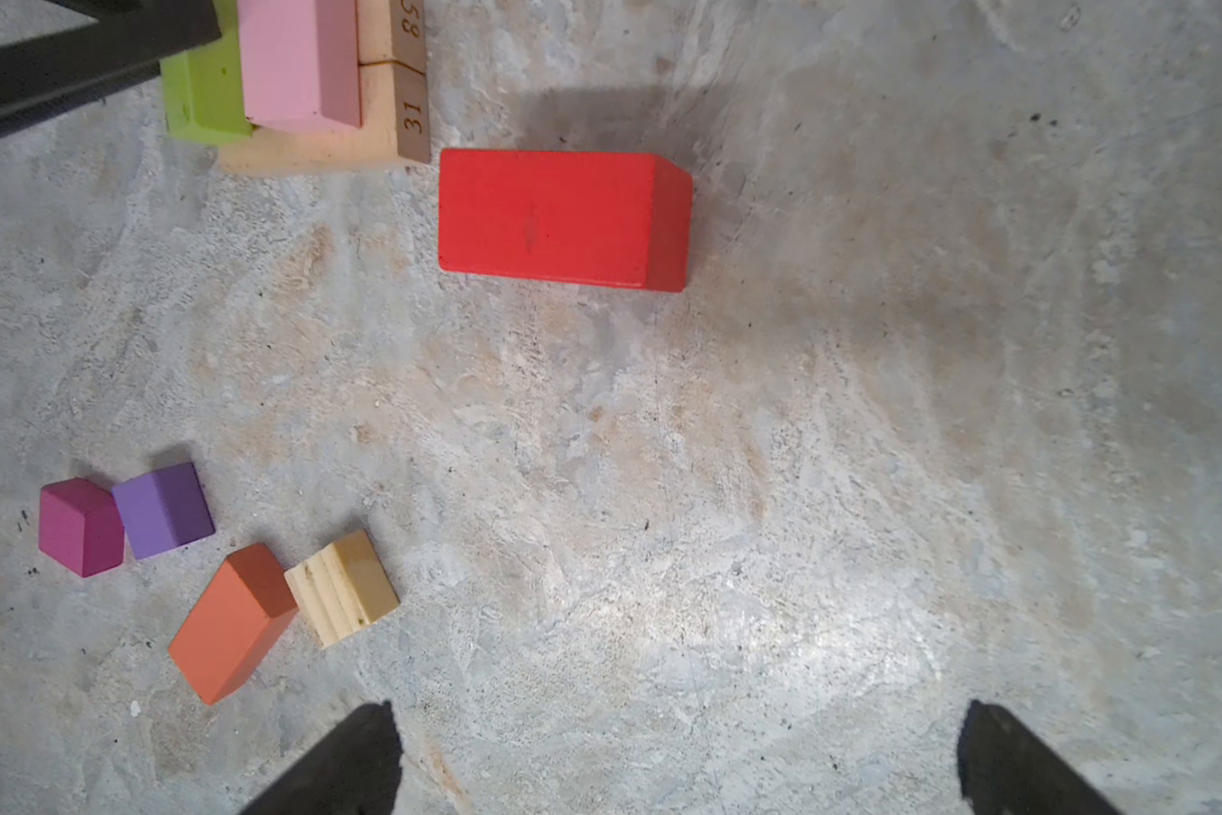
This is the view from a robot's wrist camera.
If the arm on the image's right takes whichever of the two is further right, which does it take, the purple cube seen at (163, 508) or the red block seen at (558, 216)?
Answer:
the red block
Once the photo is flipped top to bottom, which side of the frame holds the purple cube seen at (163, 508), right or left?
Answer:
left
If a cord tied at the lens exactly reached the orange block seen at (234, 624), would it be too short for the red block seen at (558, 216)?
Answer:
no
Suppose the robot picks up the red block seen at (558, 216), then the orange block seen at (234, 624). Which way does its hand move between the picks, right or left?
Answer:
left
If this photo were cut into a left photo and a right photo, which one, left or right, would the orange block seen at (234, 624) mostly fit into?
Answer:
left
